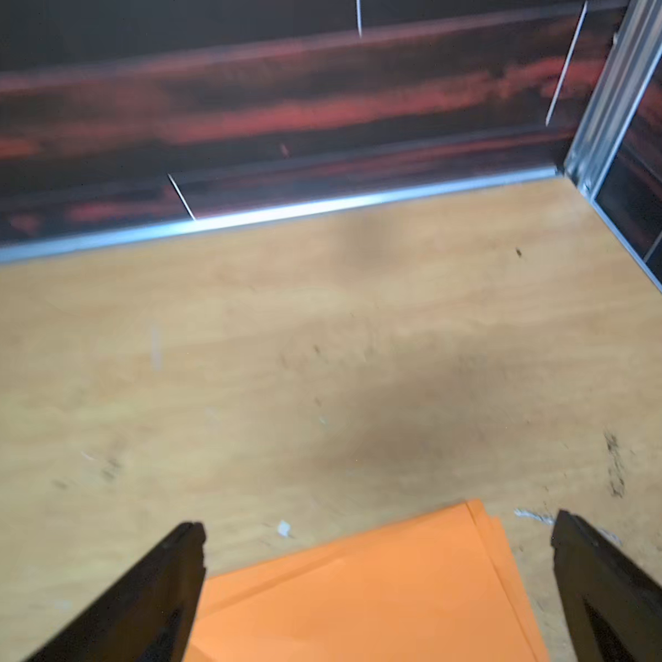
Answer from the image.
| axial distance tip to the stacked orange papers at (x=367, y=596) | 7 centimetres |
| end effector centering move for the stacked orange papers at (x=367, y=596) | left: 0 centimetres / down: 15 centimetres |
